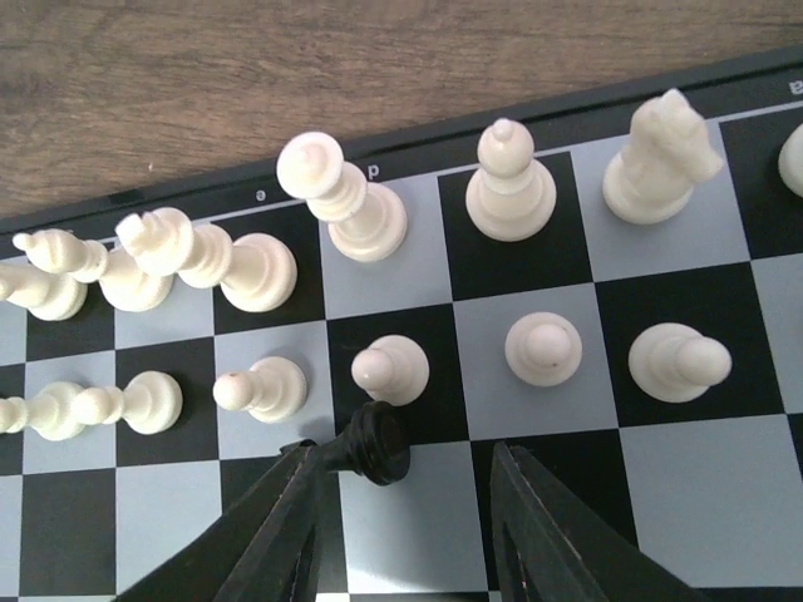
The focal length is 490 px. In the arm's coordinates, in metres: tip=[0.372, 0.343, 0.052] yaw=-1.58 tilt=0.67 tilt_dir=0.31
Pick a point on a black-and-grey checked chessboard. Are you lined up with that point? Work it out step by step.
Black-and-grey checked chessboard: pixel (698, 482)
Where the gripper would land if lowered straight down: (424, 466)
Error right in the picture ~ 0.056 m
Error up in the picture ~ -0.001 m
Picture right, in the arm's axes = (cos(yaw), sin(yaw)) = (cos(-1.58), sin(-1.58)) = (-0.009, -1.000)
Picture up, in the arm's axes = (-sin(yaw), cos(yaw)) = (1.000, -0.009)
Move = error right * picture right + error up * picture up = 0.056 * (-0.009, -1.000) + (-0.001) * (1.000, -0.009) = (-0.002, -0.056) m
Target = tip + move = (0.372, 0.343) + (-0.002, -0.056) = (0.370, 0.287) m
Length of the move = sqrt((-0.002)**2 + (-0.056)**2) = 0.056 m
Lined up (within 0.02 m)? 0.056 >= 0.02, so no
